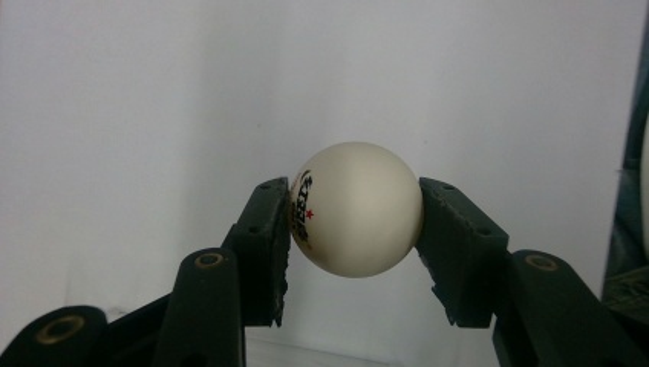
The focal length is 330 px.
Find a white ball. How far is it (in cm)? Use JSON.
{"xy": [357, 207], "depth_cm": 7.6}
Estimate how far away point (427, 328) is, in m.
0.246
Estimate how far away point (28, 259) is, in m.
0.298
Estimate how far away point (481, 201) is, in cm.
23.8
